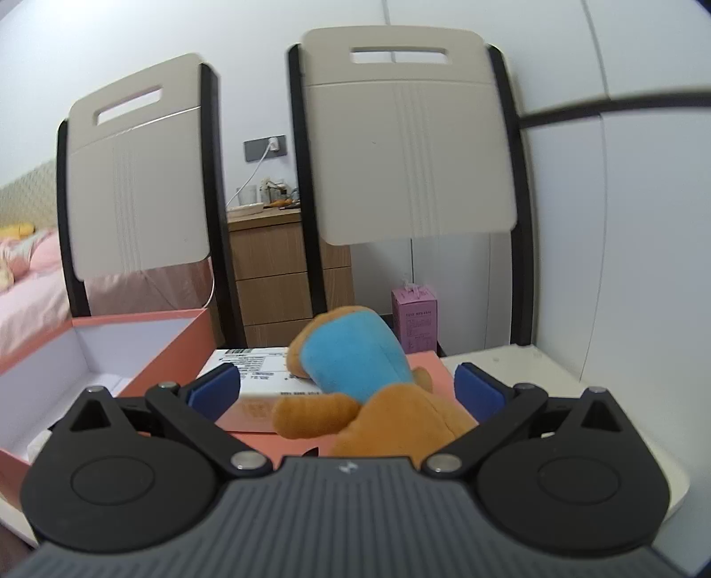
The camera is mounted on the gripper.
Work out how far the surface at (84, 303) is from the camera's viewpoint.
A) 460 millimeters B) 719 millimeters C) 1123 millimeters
A
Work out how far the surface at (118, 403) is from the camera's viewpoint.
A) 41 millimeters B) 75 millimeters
B
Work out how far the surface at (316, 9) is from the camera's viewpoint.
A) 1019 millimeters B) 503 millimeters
A
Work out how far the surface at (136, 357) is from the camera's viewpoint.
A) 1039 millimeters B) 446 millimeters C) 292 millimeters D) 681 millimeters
B
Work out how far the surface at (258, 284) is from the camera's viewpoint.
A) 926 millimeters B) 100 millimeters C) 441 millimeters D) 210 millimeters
A
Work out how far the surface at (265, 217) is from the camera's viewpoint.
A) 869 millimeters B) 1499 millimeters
A
